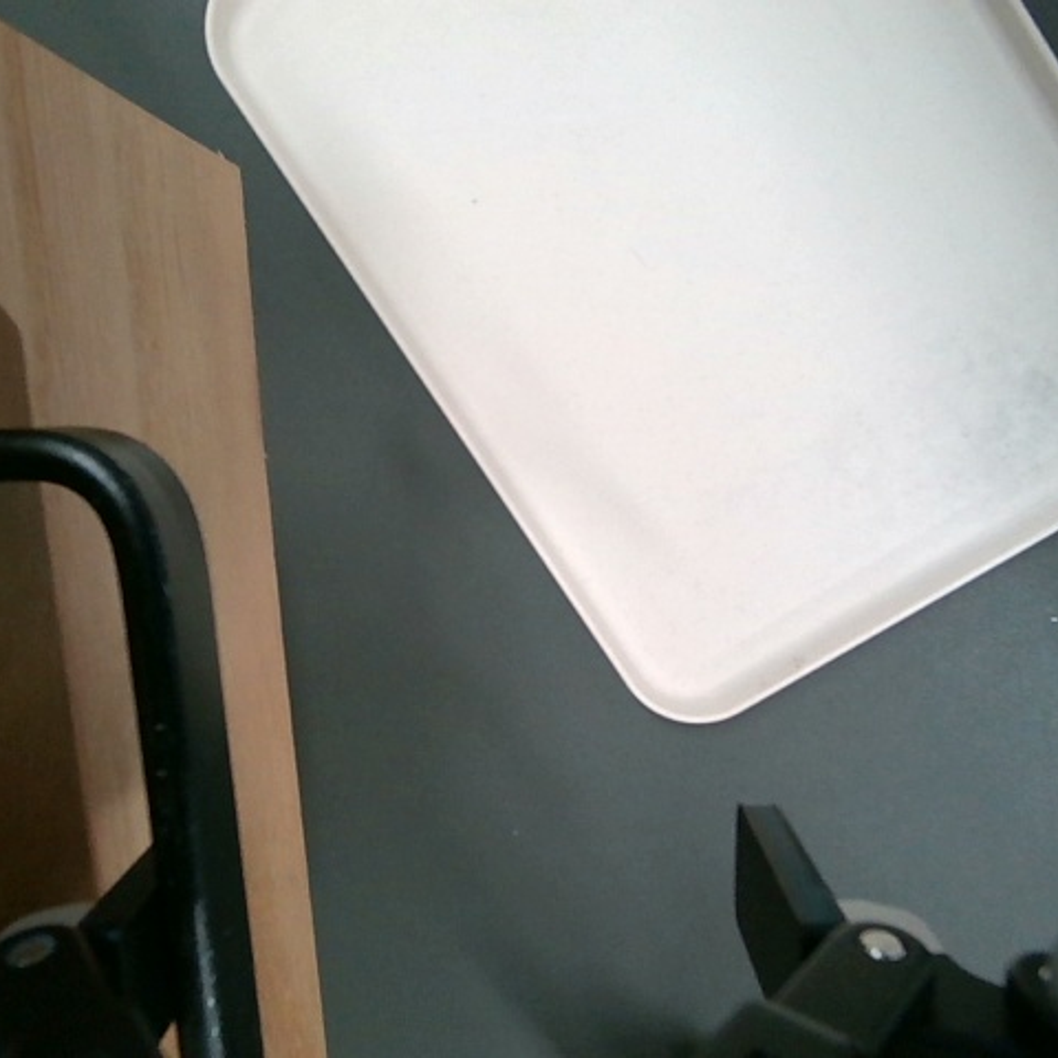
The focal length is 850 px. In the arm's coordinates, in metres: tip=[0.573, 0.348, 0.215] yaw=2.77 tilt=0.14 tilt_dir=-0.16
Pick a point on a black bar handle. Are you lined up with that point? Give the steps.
Black bar handle: pixel (177, 726)
Going straight down, the gripper lands at: (579, 568)
Offset right in the image ≈ -0.030 m
Offset up in the image ≈ 0.035 m, after correcting for the viewing angle (in raw pixels, the point is below the landing spot)
Image right, in the arm's axes = (cos(yaw), sin(yaw)) = (cos(2.77), sin(2.77)) = (-0.932, 0.363)
Image up, in the arm's axes = (-sin(yaw), cos(yaw)) = (-0.363, -0.932)
Move = offset right * image right + offset up * image up = -0.030 * (-0.932, 0.363) + 0.035 * (-0.363, -0.932) = (0.015, -0.044) m
Goal = tip + move = (0.573, 0.348) + (0.015, -0.044) = (0.588, 0.304) m
Distance to move = sqrt(0.015^2 + (-0.044)^2) = 0.046 m
Lined up (within 0.02 m)? 0.046 >= 0.02, so no
